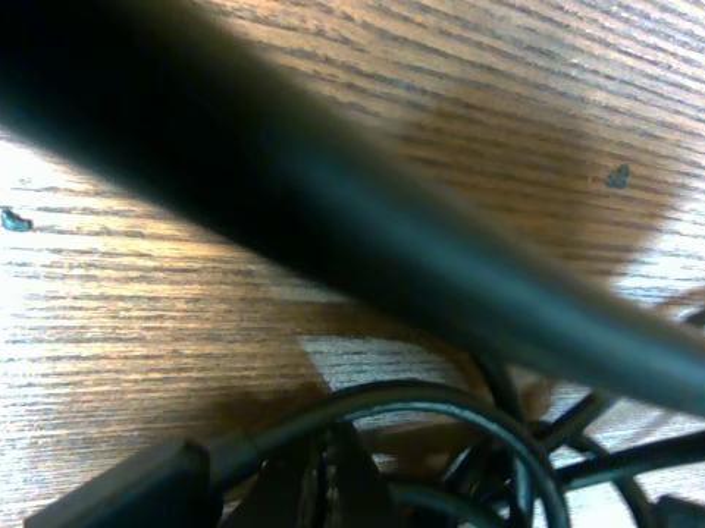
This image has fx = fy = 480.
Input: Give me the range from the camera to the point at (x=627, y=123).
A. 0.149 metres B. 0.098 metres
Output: B. 0.098 metres
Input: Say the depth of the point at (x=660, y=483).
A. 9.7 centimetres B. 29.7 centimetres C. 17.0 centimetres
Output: C. 17.0 centimetres
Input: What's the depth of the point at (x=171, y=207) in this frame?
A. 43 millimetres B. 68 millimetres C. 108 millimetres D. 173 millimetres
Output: B. 68 millimetres
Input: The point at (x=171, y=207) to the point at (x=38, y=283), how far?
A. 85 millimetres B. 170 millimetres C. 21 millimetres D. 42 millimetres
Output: C. 21 millimetres
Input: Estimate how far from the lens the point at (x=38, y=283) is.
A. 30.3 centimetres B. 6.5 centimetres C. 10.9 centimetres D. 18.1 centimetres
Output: B. 6.5 centimetres
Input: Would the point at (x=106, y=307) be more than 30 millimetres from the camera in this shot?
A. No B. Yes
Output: B. Yes
